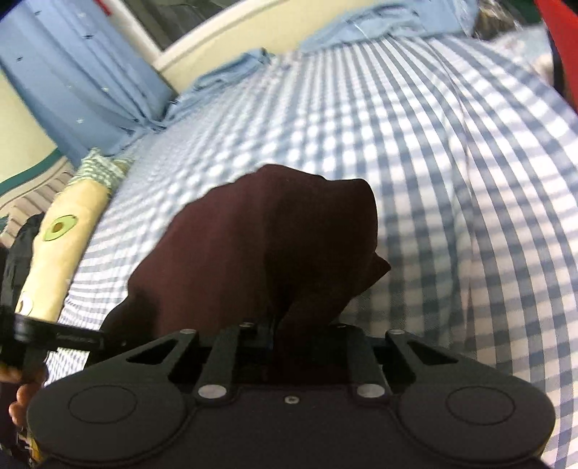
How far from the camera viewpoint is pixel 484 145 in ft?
0.827

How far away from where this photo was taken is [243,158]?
1.579 feet

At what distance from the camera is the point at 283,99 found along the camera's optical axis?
0.576 meters

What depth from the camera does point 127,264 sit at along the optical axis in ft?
1.582

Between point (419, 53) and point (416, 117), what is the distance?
296 millimetres

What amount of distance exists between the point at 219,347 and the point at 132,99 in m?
1.283

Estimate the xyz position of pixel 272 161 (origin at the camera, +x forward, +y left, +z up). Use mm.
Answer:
(429, 31, 146)

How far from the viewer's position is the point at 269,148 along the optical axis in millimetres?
459

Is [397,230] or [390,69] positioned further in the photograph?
[390,69]

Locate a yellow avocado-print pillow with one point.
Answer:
[54, 252]

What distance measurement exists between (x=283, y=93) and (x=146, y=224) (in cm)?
45.5

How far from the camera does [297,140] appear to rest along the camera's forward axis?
434 mm

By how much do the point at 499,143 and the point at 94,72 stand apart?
1.445 m

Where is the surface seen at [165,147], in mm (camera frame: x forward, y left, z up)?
(831, 440, 361)

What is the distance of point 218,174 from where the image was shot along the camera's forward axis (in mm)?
491

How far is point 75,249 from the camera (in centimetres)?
67.1

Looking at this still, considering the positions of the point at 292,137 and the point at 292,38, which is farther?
the point at 292,38

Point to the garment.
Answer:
(260,245)
